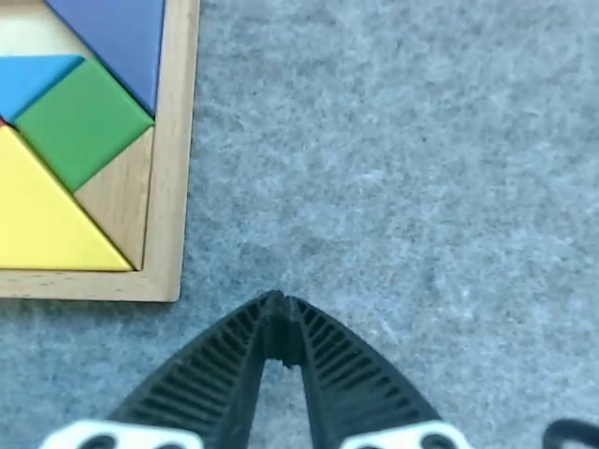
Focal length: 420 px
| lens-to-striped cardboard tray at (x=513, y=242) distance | striped cardboard tray not visible |
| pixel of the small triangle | (x=116, y=201) |
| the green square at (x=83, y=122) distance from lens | 5.6in |
